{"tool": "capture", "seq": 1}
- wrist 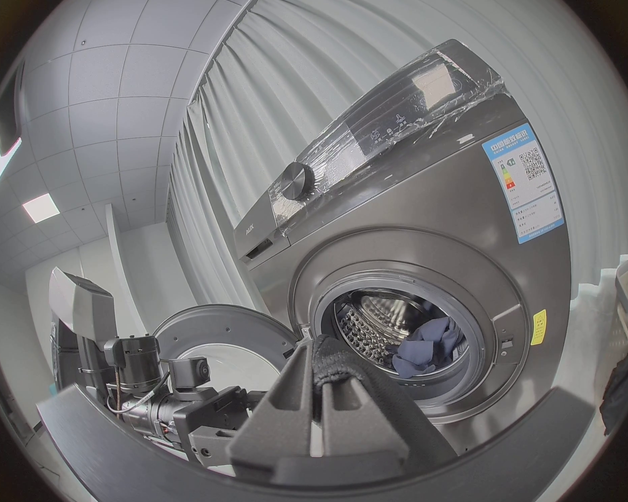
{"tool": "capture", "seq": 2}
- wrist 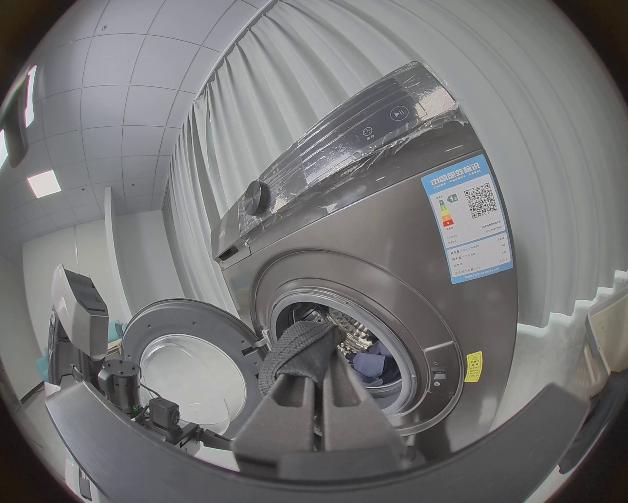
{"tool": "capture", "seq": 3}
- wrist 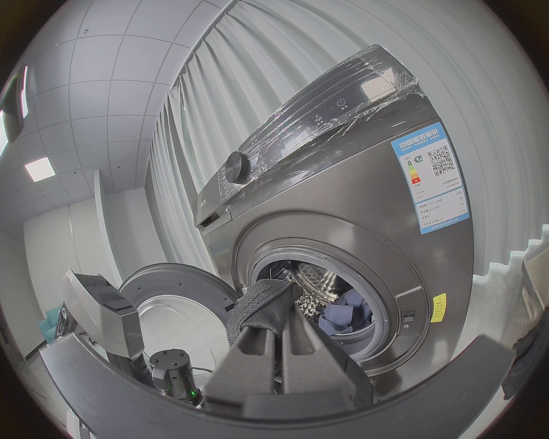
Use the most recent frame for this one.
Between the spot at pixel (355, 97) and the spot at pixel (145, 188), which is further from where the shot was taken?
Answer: the spot at pixel (145, 188)
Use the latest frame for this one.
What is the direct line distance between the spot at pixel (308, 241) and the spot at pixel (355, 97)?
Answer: roughly 0.208m
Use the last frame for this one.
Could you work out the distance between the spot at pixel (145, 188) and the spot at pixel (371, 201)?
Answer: roughly 4.702m
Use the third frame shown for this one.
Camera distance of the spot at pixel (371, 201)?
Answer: roughly 0.155m
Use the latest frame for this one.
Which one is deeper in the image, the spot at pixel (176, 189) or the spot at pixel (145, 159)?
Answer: the spot at pixel (145, 159)
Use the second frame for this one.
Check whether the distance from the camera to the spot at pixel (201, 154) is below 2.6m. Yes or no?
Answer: yes
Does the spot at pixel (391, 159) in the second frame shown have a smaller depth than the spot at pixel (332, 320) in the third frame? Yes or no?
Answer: yes
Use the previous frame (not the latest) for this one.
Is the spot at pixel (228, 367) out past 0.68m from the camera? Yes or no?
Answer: no
